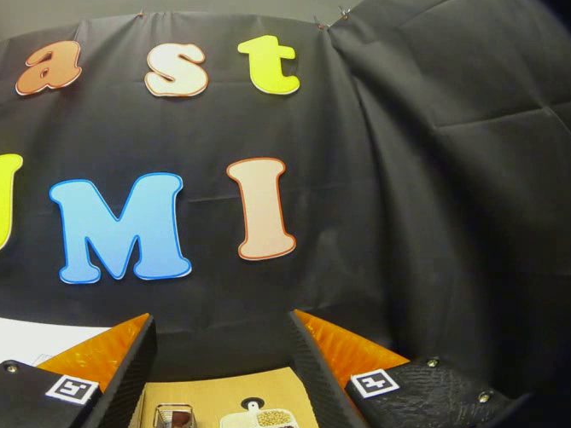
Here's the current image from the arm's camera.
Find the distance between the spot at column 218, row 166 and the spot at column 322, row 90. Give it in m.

0.466

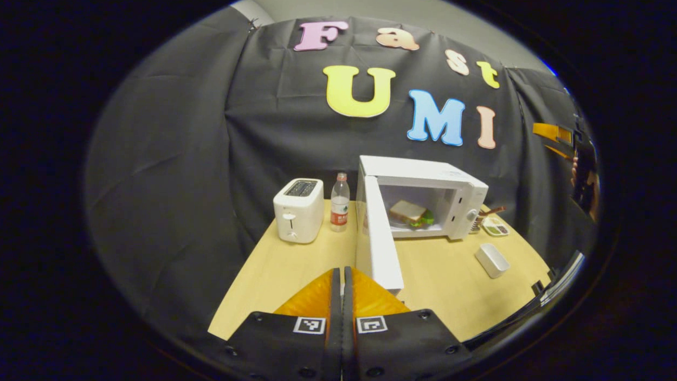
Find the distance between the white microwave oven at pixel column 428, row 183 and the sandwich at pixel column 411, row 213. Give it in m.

0.201

